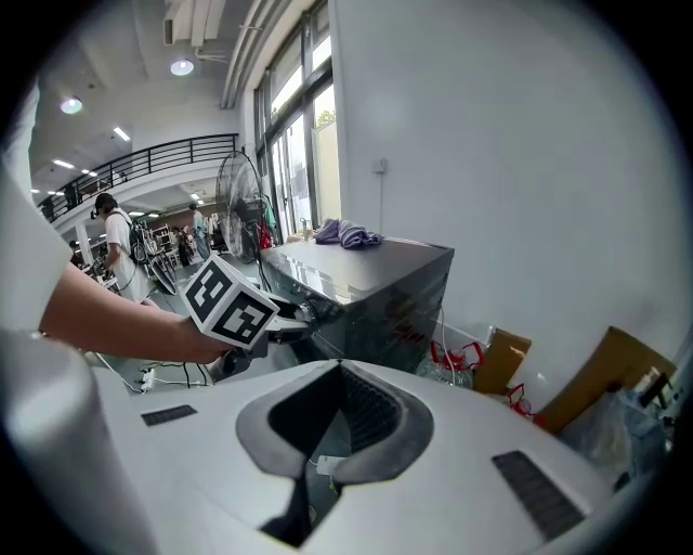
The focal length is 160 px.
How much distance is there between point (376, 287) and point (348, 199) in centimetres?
108.9

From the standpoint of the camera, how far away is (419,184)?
74.7cm

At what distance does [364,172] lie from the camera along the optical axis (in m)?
0.981

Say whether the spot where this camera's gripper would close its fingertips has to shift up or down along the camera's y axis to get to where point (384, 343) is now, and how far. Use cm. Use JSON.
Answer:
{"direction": "down", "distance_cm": 8.5}

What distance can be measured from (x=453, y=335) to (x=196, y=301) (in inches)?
32.02

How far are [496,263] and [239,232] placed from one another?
151.5 cm

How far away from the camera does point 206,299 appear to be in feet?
0.452

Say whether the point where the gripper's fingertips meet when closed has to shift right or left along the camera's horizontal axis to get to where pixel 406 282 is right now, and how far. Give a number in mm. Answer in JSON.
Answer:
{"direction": "right", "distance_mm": 137}

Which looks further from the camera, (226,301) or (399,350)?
(399,350)

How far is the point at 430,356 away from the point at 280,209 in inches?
130.58

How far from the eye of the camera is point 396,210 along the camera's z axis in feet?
2.984

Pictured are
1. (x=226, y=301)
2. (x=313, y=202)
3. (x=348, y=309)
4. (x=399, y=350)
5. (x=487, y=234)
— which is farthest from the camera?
(x=313, y=202)

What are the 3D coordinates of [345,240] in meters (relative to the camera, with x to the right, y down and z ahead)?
(0.007, -0.140, 0.572)

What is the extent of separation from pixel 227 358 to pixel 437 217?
0.945 metres

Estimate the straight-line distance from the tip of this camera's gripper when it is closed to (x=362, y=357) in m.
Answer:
0.220

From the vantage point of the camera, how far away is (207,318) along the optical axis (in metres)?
0.129

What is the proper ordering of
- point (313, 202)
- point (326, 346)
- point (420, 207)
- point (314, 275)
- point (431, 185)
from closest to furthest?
point (326, 346)
point (314, 275)
point (431, 185)
point (420, 207)
point (313, 202)

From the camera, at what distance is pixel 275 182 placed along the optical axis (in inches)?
111.64

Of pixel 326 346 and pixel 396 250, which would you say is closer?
pixel 326 346

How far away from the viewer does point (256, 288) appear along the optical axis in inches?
6.92

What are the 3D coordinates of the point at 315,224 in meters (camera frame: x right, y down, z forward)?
(-0.392, -0.755, 2.183)

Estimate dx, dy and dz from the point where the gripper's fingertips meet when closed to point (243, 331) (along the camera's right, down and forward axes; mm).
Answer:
(-103, 3, 52)

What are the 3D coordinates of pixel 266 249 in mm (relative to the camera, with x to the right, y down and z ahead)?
(-334, -129, 666)

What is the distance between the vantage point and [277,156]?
99.27 inches

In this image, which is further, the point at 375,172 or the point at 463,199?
the point at 375,172

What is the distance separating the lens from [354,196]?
112.1 cm

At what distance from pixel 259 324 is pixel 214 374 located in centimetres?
12.9
